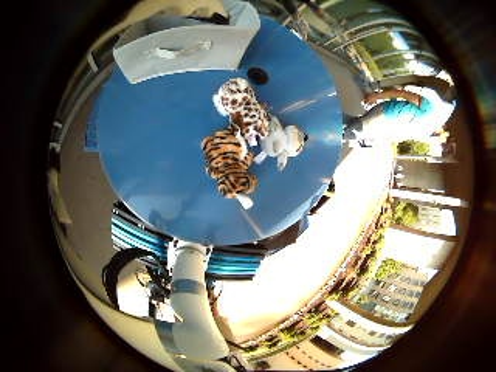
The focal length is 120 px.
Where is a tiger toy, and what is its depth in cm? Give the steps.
Pixel: (228, 157)
Endpoints: (214, 134), (252, 205)
Size in pixels = sqrt((252 - 214)^2 + (205 - 134)^2) = 81 px
Real size ≈ 16.6 cm
Distance = focal length * real size / size in pixels = 120 * 16.6 / 81 = 24.6 cm
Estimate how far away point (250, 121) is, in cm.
23.5
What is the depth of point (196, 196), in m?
0.267
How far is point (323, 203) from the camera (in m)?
1.301
